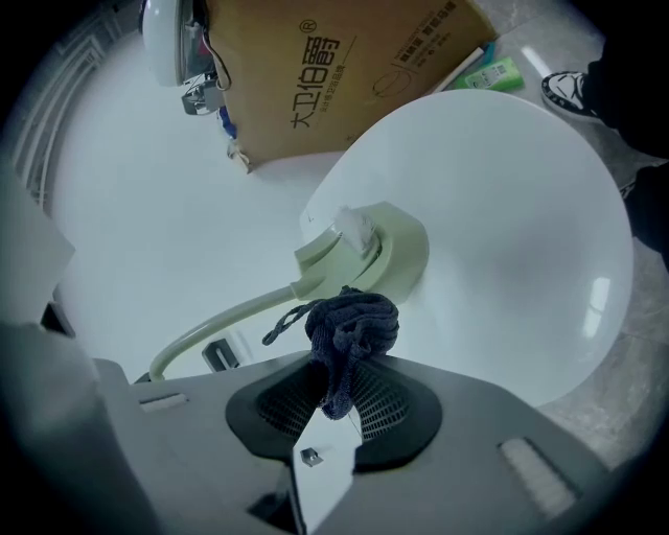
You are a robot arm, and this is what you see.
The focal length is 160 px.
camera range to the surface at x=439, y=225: 12 centimeters.
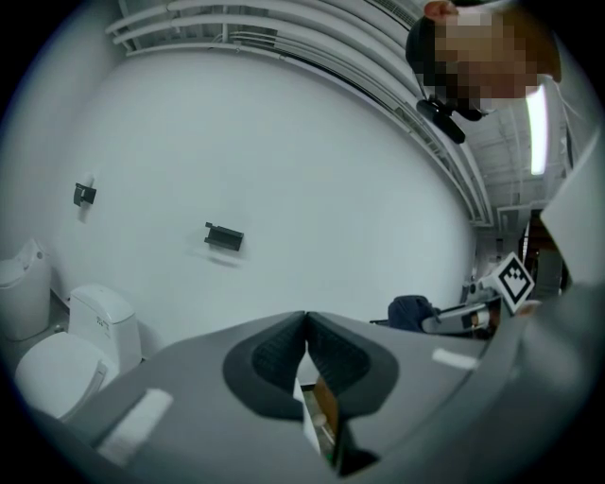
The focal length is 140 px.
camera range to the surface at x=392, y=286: 105 centimeters.
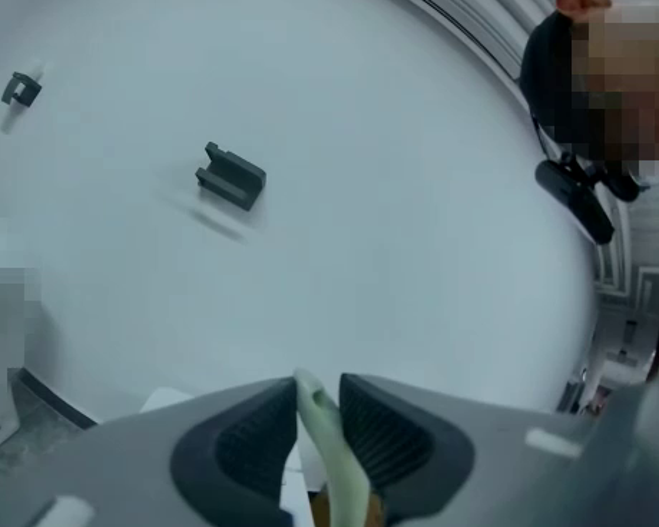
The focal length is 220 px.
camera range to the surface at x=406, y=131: 74 centimeters.
